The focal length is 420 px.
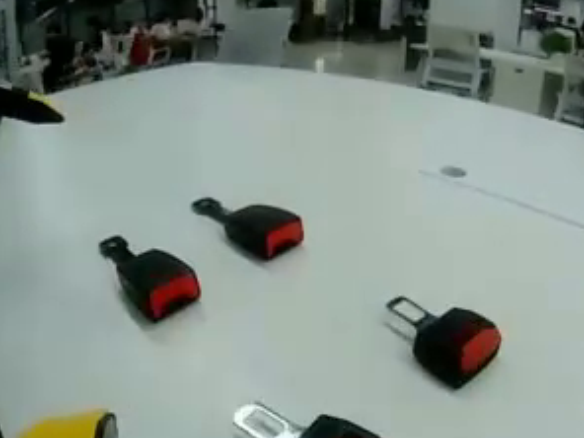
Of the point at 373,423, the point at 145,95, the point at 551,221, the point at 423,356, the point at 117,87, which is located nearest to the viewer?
the point at 373,423

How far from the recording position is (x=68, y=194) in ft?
1.910

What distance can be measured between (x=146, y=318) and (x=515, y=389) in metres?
0.293

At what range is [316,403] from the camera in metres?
0.249

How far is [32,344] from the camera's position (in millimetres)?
292

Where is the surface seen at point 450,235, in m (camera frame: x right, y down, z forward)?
(0.179, 0.018, 0.447)

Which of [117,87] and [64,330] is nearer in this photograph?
[64,330]

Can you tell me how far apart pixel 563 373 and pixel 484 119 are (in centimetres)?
86.2

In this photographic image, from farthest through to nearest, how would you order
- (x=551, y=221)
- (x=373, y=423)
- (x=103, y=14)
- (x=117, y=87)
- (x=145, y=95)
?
1. (x=103, y=14)
2. (x=117, y=87)
3. (x=145, y=95)
4. (x=551, y=221)
5. (x=373, y=423)

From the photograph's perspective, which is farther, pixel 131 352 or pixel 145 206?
pixel 145 206

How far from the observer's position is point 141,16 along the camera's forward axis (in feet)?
18.384

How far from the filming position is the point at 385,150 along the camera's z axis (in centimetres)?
71.2

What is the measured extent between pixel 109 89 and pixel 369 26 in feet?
17.416

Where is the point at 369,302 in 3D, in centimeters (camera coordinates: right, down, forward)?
(6.5, 7.1, 34.4)

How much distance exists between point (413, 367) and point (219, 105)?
92.8 cm

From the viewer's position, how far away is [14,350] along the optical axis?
0.283 m

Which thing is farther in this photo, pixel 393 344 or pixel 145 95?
pixel 145 95

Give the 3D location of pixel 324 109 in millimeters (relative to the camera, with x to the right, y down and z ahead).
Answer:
(75, -267, 989)

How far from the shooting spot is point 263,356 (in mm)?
289

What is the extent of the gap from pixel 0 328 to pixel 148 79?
1390 millimetres

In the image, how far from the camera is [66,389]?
25.2 centimetres

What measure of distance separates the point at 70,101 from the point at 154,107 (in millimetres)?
554

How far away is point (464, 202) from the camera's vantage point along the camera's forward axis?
20.83 inches
